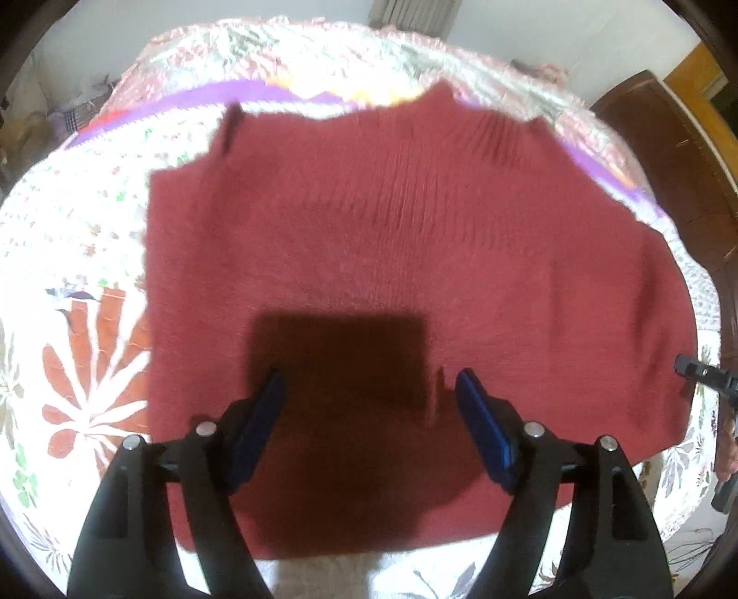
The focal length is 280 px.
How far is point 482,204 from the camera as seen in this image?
0.175 meters

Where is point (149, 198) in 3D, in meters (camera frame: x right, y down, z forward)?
(-0.152, -0.072, 0.141)

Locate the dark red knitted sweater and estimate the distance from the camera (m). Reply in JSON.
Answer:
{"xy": [392, 257], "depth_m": 0.162}

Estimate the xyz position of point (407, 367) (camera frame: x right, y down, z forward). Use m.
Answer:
(0.020, 0.036, 0.154)

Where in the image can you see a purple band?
[258,94]

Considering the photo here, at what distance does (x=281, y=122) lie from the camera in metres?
0.162

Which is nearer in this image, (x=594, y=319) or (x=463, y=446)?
(x=463, y=446)

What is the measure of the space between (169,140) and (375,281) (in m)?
0.196

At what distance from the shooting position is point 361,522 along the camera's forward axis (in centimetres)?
13.0

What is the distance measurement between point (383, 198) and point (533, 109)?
966mm

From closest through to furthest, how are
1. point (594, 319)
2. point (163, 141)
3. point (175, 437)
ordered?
1. point (175, 437)
2. point (163, 141)
3. point (594, 319)

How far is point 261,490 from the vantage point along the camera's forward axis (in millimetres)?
125

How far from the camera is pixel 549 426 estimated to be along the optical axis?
0.542ft

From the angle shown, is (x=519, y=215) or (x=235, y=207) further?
(x=519, y=215)

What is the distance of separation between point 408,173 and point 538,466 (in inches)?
6.62

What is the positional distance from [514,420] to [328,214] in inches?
5.47

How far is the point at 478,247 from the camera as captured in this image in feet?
0.566

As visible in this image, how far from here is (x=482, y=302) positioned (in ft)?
0.560

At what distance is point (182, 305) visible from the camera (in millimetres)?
135
